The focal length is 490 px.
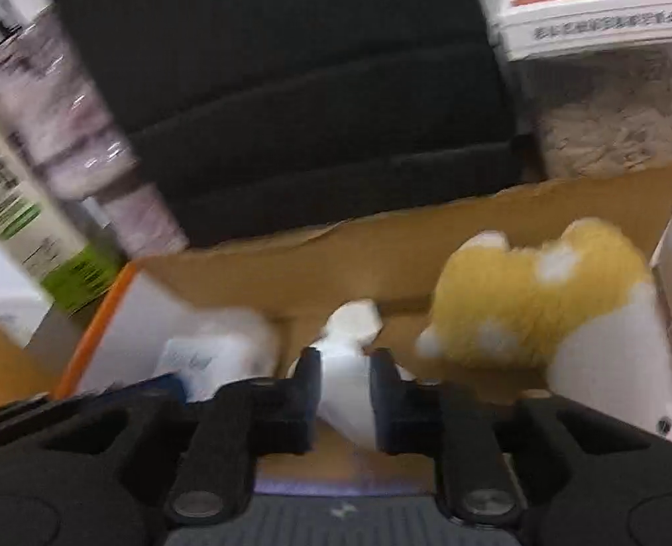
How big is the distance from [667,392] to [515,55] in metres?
0.141

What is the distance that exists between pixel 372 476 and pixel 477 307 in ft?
0.293

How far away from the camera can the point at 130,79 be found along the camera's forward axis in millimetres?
277

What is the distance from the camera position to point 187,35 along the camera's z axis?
9.67 inches

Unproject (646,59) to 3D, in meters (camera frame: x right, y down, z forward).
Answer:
(0.152, -0.102, 0.190)

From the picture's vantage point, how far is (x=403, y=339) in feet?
0.848

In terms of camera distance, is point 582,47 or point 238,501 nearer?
point 238,501

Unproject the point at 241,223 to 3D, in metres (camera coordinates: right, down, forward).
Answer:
(-0.067, -0.035, 0.345)

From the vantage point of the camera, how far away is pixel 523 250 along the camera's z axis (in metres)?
0.204

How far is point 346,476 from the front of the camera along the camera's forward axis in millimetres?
216

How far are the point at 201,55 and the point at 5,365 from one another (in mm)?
225

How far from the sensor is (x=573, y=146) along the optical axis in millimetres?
242

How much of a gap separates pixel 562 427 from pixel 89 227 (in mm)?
436

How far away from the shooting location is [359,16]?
0.215 meters

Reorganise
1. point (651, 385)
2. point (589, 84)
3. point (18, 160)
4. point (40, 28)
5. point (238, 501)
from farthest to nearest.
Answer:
point (18, 160) → point (40, 28) → point (589, 84) → point (651, 385) → point (238, 501)

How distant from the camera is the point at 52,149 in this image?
32.4 cm

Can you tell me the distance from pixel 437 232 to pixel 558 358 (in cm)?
8.5

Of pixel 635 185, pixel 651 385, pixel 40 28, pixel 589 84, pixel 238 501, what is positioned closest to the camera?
pixel 238 501

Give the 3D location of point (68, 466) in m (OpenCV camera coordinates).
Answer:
(-0.038, 0.028, 0.059)

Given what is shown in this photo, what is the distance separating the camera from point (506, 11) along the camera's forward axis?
0.162 meters

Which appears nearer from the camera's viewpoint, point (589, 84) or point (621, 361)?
point (621, 361)

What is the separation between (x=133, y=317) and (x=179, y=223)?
101mm
